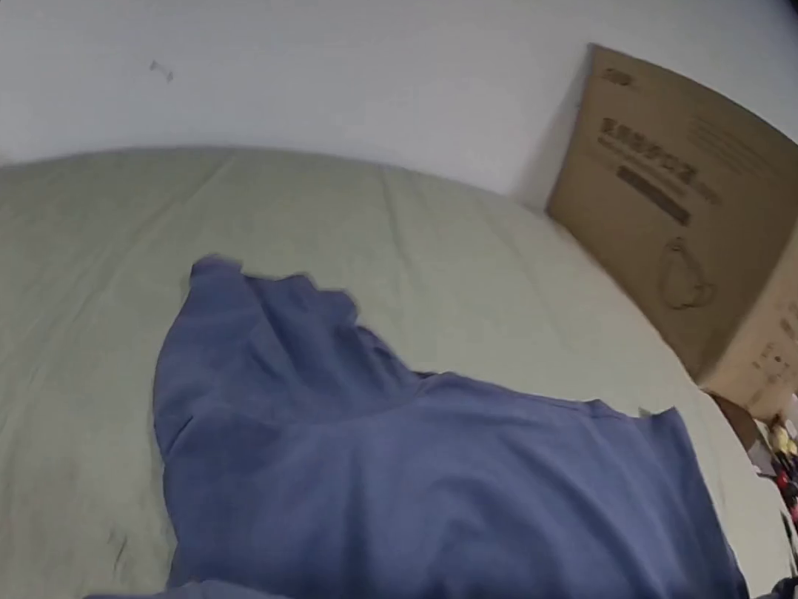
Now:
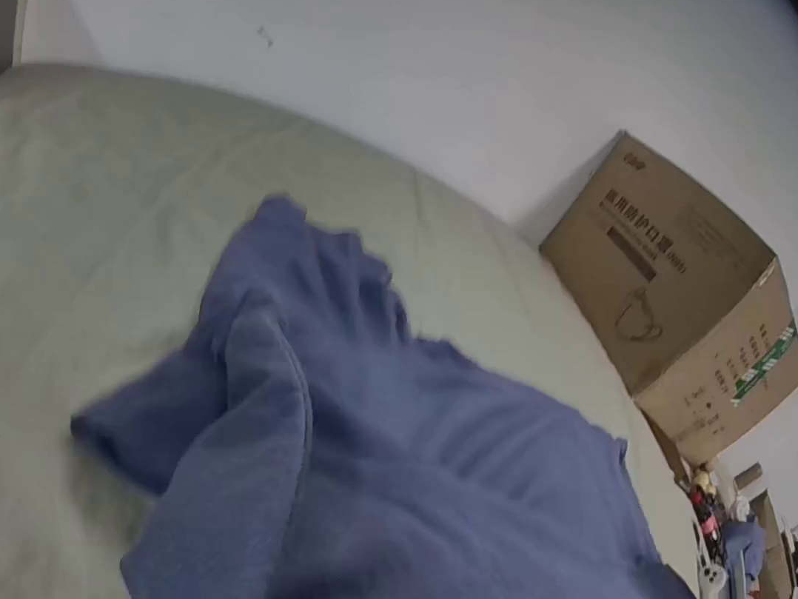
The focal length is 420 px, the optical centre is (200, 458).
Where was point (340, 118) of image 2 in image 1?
[281, 136]
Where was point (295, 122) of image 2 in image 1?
[225, 163]
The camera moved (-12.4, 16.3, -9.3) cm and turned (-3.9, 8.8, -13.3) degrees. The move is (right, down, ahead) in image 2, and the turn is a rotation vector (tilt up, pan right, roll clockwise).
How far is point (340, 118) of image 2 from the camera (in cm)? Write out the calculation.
Same point in image 1: (281, 136)
Lens distortion: too large to triangulate
Estimated depth ≈ 75.2 cm
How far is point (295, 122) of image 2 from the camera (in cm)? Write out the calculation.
Same point in image 1: (225, 163)
Lens distortion: too large to triangulate
Estimated depth ≈ 67.5 cm
